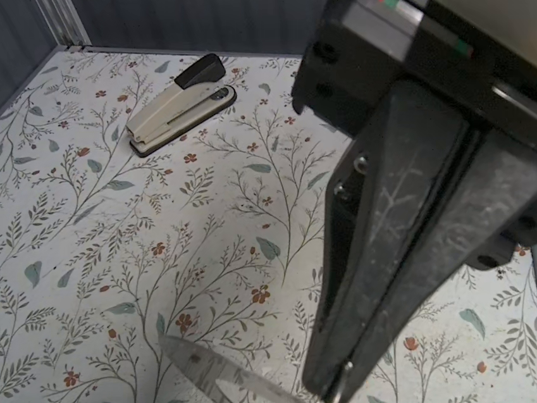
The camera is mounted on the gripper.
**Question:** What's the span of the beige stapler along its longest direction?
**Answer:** 5.5 inches

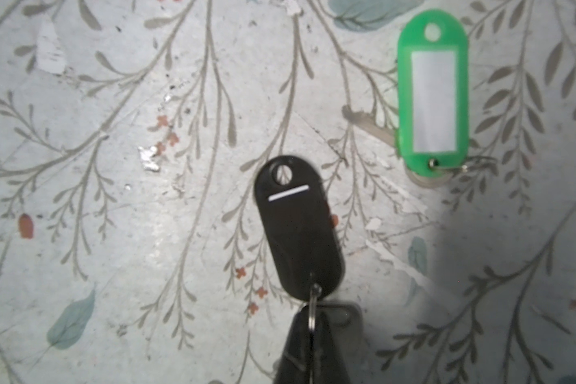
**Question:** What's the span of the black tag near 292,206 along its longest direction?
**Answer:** 1.7 inches

